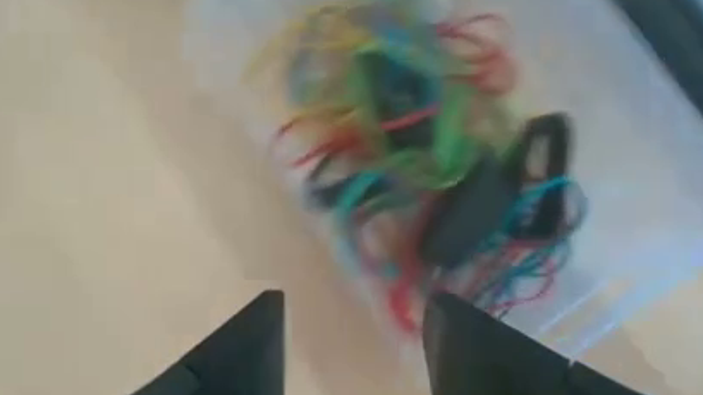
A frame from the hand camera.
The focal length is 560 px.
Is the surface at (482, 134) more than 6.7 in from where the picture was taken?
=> yes
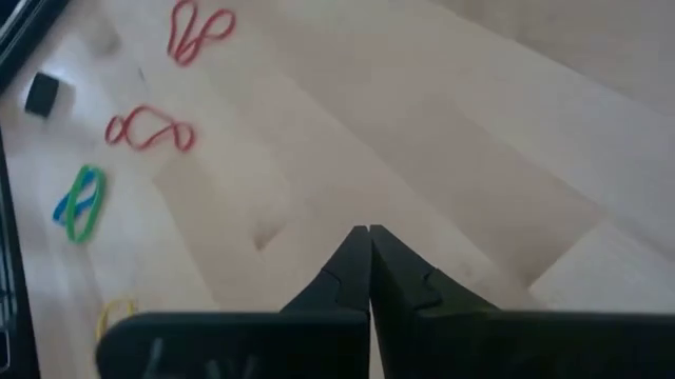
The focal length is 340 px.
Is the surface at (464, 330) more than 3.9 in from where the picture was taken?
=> no
